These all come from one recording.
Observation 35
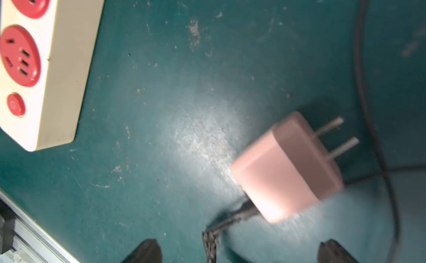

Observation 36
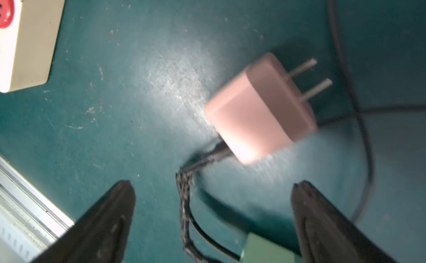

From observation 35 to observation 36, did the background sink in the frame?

no

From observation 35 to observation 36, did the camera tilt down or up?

down

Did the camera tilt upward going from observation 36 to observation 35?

yes

